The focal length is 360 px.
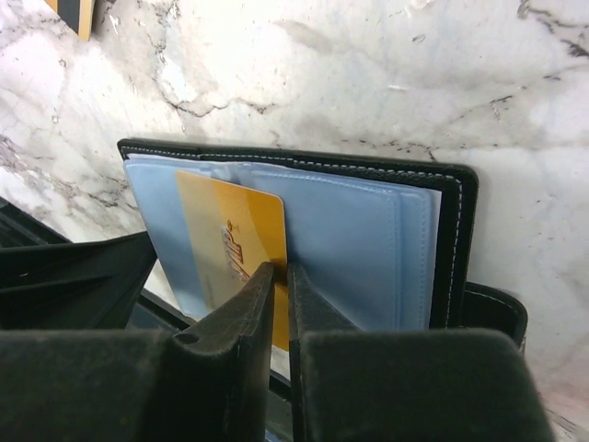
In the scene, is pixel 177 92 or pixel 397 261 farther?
pixel 177 92

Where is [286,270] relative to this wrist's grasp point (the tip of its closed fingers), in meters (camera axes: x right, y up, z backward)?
(0.002, 0.001, 0.004)

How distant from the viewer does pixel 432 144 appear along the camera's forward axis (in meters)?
0.100

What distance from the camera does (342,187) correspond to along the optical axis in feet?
0.374

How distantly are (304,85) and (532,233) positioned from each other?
0.078 m

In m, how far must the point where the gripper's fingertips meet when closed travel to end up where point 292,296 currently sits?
0.045

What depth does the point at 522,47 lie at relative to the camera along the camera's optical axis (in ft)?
0.260

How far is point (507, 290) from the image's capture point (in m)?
0.110

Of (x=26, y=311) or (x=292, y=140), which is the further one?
(x=26, y=311)

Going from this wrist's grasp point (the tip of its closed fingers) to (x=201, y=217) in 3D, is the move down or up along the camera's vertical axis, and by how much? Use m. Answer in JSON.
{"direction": "up", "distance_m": 0.022}

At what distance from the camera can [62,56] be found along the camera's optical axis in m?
0.171

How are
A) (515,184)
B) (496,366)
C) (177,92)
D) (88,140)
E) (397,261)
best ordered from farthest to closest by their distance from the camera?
(88,140) → (177,92) → (397,261) → (515,184) → (496,366)

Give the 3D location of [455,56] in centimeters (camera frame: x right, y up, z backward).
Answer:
(3.8, 4.0, -8.7)

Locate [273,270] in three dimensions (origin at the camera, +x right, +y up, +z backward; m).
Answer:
(-0.009, -0.018, -0.137)

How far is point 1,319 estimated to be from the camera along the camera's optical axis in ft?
0.473

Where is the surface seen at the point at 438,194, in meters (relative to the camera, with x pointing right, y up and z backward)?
(0.039, 0.008, -0.101)

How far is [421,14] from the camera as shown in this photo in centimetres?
8.6

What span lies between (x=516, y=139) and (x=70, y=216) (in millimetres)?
286

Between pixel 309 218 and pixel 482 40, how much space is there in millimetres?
72

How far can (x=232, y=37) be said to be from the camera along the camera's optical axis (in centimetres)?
11.7

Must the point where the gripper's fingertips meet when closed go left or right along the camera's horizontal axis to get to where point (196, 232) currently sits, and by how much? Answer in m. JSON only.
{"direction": "left", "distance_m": 0.040}

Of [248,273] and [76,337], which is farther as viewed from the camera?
[248,273]

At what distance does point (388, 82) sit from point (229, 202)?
74 mm

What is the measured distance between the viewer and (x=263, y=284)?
0.377 ft

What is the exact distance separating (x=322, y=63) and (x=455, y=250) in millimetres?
67

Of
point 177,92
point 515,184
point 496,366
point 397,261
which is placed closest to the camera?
point 496,366

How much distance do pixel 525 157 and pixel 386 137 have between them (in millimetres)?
36
